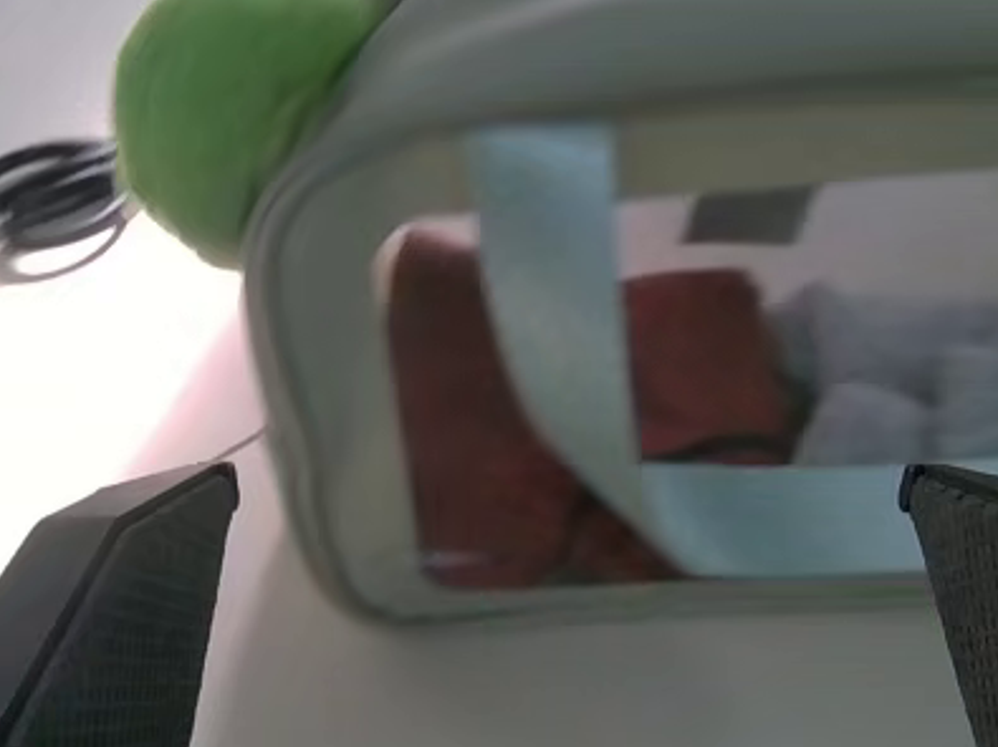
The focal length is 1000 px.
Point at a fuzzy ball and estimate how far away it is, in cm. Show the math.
Pixel: (231, 64)
Opposite edges: (132, 30), (304, 131)
Span in pixels = √((304 - 132)² + (131 - 30)²) = 199 px
True span ≈ 3.4 cm
Distance from the camera = focal length × true span / span in pixels = 1000 × 3.4 / 199 = 17.1 cm
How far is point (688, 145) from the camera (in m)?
0.157
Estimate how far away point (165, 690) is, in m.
0.082
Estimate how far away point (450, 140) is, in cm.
15.5
